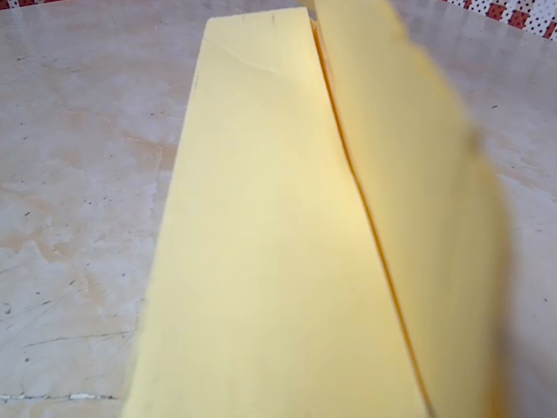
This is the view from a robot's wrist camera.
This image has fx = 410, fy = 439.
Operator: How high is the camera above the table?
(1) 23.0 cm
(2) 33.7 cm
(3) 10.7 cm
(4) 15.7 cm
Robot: (4)
